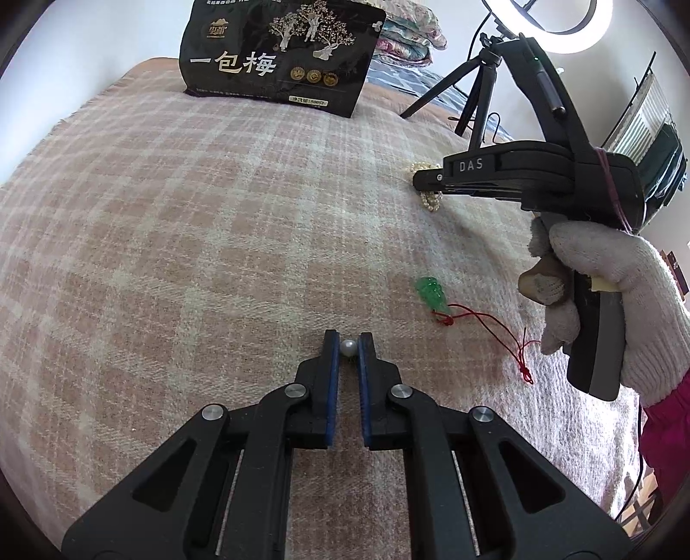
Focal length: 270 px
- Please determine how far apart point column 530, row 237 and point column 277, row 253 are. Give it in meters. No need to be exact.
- 0.27 m
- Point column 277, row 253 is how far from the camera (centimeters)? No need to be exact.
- 14 cm
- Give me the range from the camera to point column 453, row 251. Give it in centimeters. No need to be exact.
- 18 cm
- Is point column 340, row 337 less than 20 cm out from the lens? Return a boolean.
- true
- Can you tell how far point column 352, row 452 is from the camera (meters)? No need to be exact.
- 0.09 m
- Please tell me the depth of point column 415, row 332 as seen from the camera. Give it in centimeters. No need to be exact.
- 14 cm
